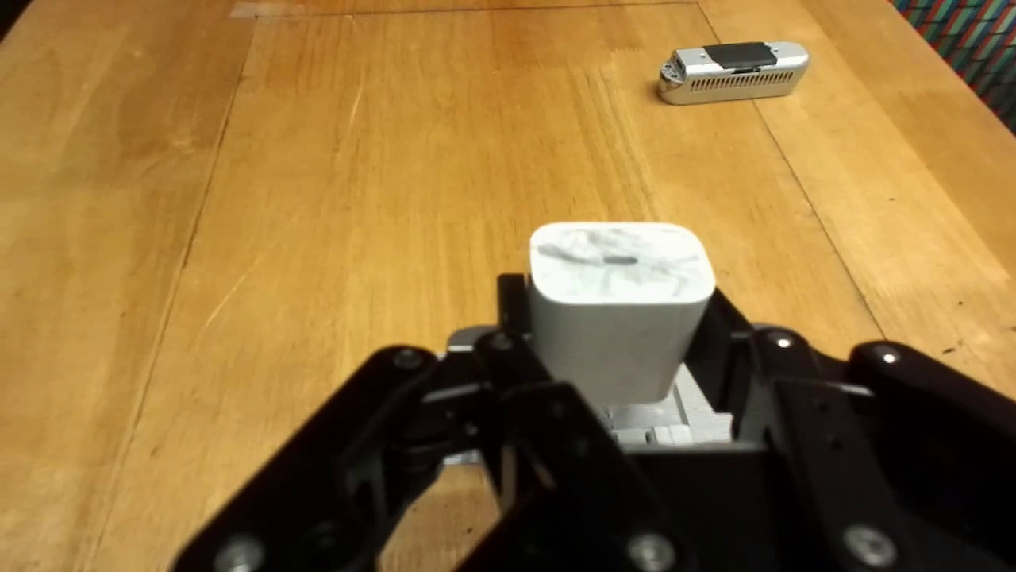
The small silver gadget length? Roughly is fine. 88 mm.
